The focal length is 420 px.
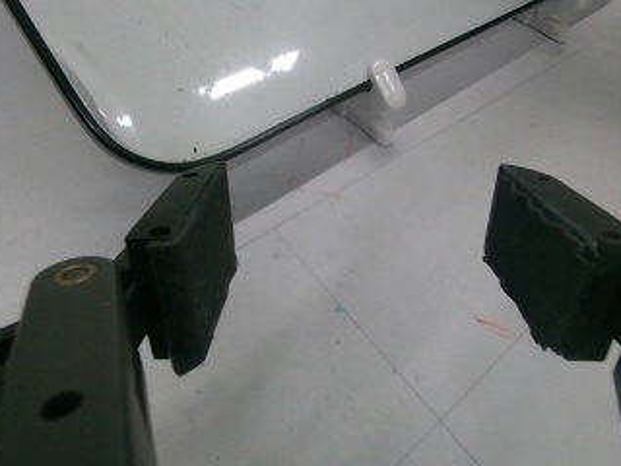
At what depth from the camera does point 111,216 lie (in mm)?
171

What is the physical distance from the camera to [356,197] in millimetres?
185

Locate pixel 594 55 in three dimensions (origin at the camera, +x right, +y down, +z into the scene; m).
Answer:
(0.189, -0.118, 0.266)

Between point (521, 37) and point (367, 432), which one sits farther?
point (521, 37)

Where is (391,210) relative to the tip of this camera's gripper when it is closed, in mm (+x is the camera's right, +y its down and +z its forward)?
(24, -5, 75)

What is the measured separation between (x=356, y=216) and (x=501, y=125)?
0.105m

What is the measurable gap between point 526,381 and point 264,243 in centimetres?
10.9

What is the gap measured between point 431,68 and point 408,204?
0.105 m

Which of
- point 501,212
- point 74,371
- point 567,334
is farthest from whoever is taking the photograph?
point 501,212

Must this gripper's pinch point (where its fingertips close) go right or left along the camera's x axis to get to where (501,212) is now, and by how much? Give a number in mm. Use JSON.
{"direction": "right", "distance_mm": 35}

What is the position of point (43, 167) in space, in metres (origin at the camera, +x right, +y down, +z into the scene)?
(-0.111, -0.027, 0.182)

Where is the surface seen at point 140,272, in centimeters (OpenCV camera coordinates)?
(-3.1, 0.7, 8.0)

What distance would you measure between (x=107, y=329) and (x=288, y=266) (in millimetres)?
101

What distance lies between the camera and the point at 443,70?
0.242m

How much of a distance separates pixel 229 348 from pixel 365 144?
4.53 inches

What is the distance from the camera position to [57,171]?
0.597 ft

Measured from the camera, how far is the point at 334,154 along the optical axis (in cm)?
19.8

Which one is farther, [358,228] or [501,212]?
[358,228]

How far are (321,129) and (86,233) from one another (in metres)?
0.112

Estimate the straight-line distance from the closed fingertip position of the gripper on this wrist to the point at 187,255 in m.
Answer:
0.045

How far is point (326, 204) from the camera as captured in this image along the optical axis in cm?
18.1

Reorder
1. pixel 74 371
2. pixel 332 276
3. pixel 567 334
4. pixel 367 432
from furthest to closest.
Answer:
pixel 332 276, pixel 367 432, pixel 567 334, pixel 74 371

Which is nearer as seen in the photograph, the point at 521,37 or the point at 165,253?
the point at 165,253

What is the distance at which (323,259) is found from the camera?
16.6cm

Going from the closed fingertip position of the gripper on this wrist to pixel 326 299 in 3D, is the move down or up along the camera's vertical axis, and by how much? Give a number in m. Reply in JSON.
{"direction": "down", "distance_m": 0.029}

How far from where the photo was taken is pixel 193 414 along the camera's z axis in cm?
13.2

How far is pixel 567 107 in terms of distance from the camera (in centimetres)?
23.3
